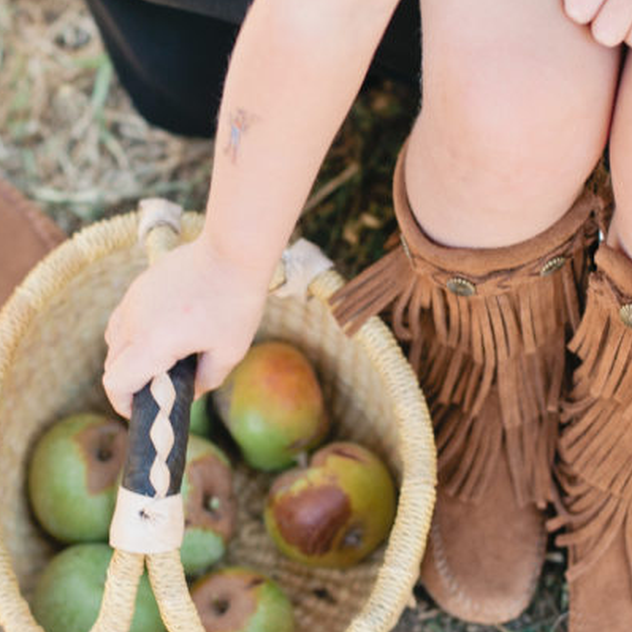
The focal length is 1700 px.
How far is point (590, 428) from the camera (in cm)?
97.6
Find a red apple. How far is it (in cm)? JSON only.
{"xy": [333, 507], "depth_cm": 99.9}
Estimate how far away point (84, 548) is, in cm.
101.8
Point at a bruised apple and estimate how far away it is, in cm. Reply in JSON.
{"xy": [206, 506], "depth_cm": 102.5}
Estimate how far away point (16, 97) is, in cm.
126.8
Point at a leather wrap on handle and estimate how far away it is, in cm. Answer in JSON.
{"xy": [156, 464], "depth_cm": 84.6}
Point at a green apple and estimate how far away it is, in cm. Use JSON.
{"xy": [81, 605], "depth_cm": 99.2}
